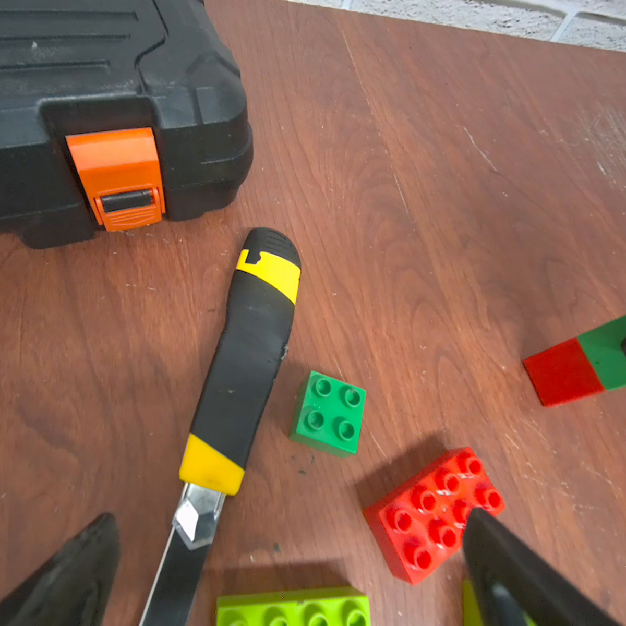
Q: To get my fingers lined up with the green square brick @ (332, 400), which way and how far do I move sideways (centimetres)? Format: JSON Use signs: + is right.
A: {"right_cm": 1.8}
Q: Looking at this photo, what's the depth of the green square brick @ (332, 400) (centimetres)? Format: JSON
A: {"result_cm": 17.9}
